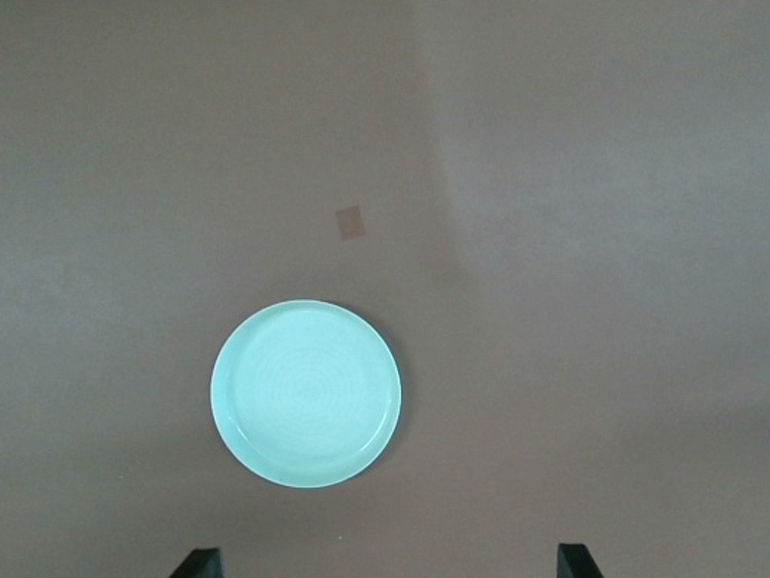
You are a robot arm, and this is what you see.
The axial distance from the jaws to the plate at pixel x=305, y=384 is 40.1cm.
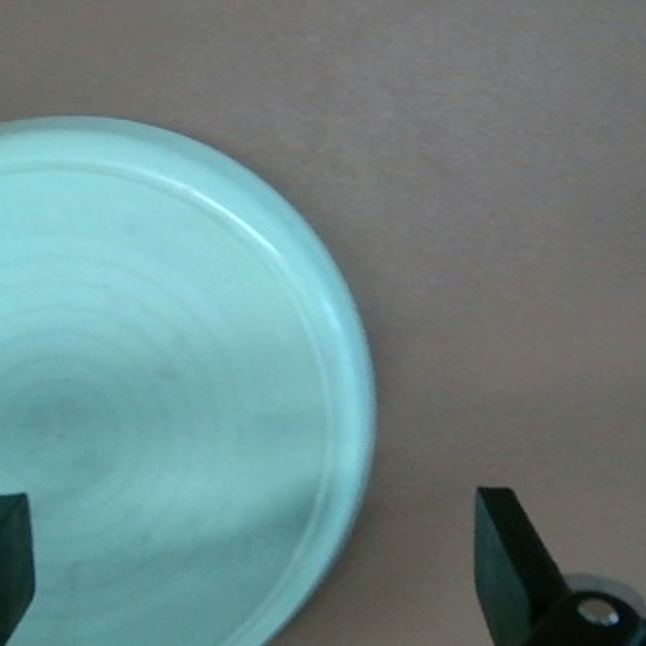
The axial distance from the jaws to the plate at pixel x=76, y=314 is 4.6cm.
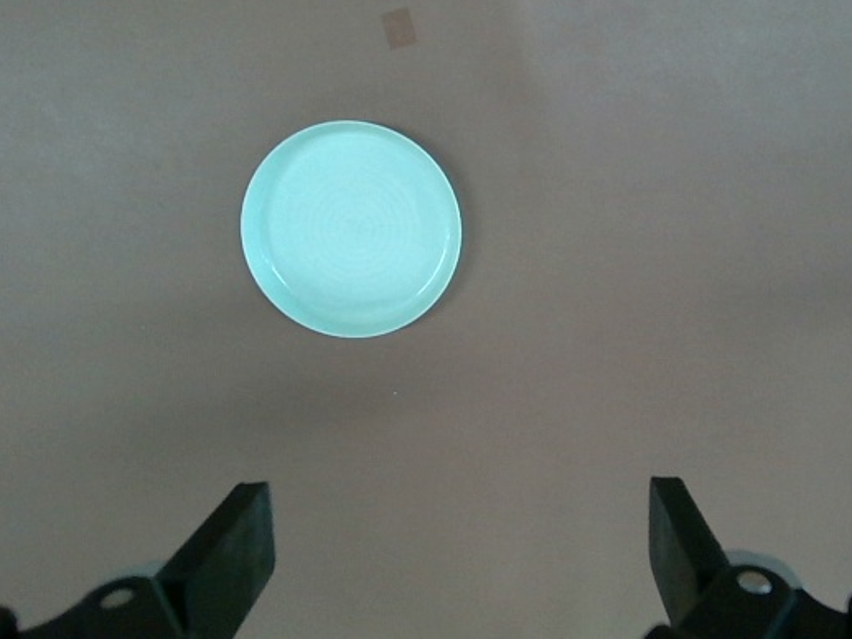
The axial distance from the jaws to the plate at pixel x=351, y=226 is 39.4cm.
